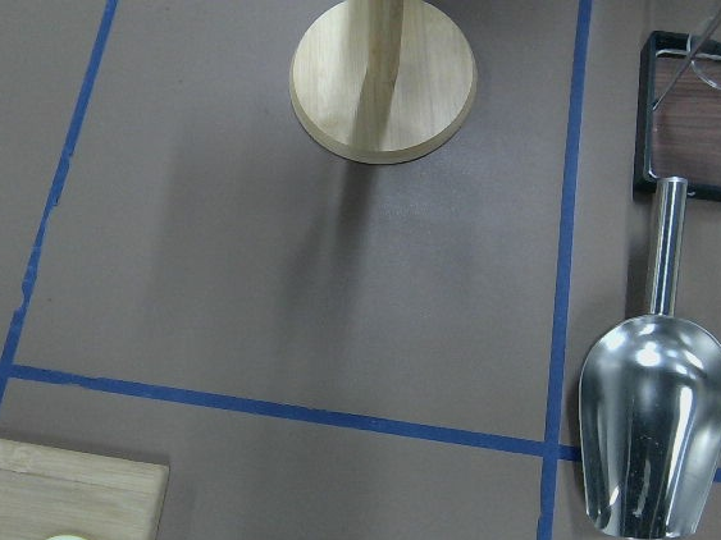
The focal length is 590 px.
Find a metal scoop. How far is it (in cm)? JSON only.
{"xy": [649, 429], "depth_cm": 38.2}
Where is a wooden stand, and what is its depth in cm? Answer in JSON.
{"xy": [383, 77], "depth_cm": 46.3}
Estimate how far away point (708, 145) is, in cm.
45.4
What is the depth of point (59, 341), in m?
0.443
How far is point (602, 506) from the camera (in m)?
0.384
